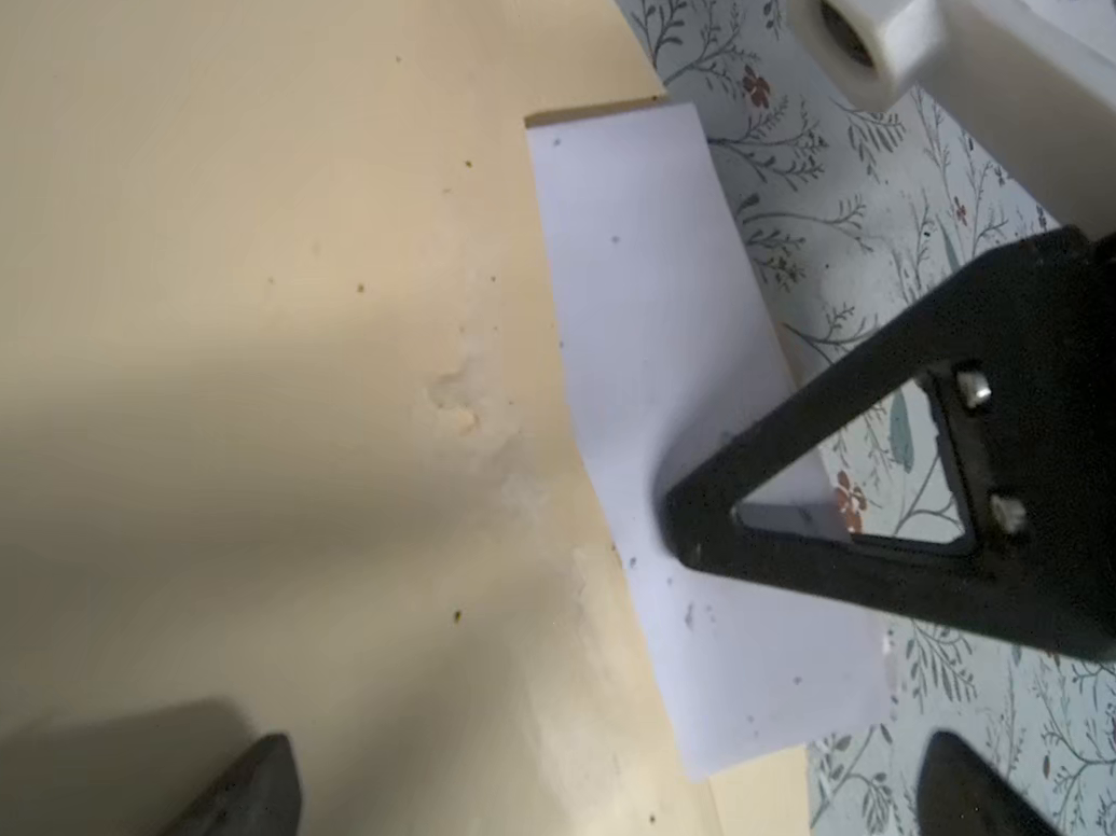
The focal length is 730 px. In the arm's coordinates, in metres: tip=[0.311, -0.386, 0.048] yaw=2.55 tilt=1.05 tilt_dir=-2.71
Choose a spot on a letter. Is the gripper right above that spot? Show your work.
Letter: at (646, 342)
Spot straight below the gripper: (462, 762)
Offset right in the picture ≈ 0.036 m
Offset up in the picture ≈ 0.074 m
Picture right, in the arm's axes = (cos(yaw), sin(yaw)) = (cos(2.55), sin(2.55)) = (-0.830, 0.558)
Picture up, in the arm's axes = (-sin(yaw), cos(yaw)) = (-0.558, -0.830)
Move = offset right * picture right + offset up * picture up = 0.036 * (-0.830, 0.558) + 0.074 * (-0.558, -0.830) = (-0.071, -0.041) m
Goal = tip + move = (0.311, -0.386) + (-0.071, -0.041) = (0.240, -0.427) m
Length of the move = sqrt((-0.071)^2 + (-0.041)^2) = 0.082 m
Lined up (within 0.02 m)? 0.082 >= 0.02, so no
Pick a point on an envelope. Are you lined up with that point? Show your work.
Envelope: at (186, 220)
Spot straight below the gripper: (462, 762)
Offset right in the picture ≈ -0.054 m
Offset up in the picture ≈ 0.070 m
Picture right, in the arm's axes = (cos(yaw), sin(yaw)) = (cos(2.55), sin(2.55)) = (-0.830, 0.558)
Picture up, in the arm's axes = (-sin(yaw), cos(yaw)) = (-0.558, -0.830)
Move = offset right * picture right + offset up * picture up = -0.054 * (-0.830, 0.558) + 0.070 * (-0.558, -0.830) = (0.006, -0.088) m
Goal = tip + move = (0.311, -0.386) + (0.006, -0.088) = (0.317, -0.474) m
Length of the move = sqrt(0.006^2 + (-0.088)^2) = 0.088 m
Lined up (within 0.02 m)? 0.088 >= 0.02, so no
